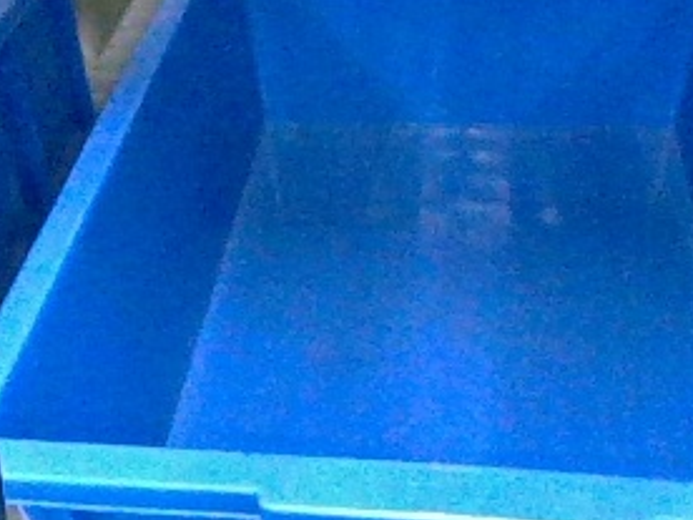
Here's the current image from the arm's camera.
Pixel 41,101 sits 63 cm from the camera.
Pixel 242,315 sits 63 cm from the camera.
Pixel 450,355 sits 60 cm from the camera.
Pixel 563,254 sits 66 cm from the camera.
Pixel 310,217 sits 71 cm from the camera.
Pixel 307,388 sits 58 cm from the camera.
